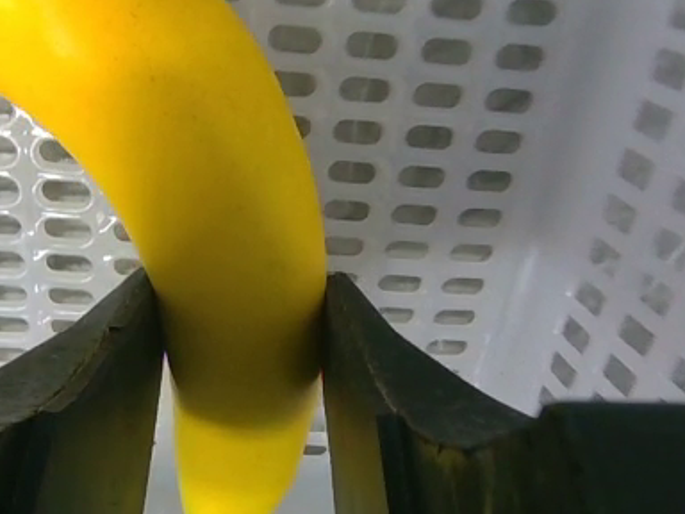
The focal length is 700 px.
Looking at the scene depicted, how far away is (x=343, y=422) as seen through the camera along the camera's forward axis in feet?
0.33

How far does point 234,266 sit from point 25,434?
0.167ft

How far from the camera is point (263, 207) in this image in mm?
110

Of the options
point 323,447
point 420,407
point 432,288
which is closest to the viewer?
point 420,407

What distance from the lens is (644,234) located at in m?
0.15

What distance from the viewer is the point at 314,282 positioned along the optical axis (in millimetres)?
125

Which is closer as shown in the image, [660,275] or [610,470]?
[610,470]

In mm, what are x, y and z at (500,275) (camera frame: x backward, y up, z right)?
(-179, -4, 38)

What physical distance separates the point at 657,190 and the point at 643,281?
1.9 cm

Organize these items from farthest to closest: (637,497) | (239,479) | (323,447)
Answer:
1. (323,447)
2. (239,479)
3. (637,497)

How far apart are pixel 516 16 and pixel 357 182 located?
0.158 feet

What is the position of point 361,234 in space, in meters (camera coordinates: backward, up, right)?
(-0.167, 0.005, 0.004)

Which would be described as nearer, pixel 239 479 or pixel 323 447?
pixel 239 479

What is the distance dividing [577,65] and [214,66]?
0.286ft

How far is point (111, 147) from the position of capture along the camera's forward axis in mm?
99

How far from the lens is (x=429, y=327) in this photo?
18.4 centimetres

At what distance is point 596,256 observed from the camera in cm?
16.3

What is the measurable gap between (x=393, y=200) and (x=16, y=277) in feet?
0.30

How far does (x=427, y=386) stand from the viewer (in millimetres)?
88

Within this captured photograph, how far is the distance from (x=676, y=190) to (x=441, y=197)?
0.156 ft

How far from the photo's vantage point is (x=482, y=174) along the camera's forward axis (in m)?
0.16

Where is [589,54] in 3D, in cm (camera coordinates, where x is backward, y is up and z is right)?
(-15.0, 4.3, 5.1)
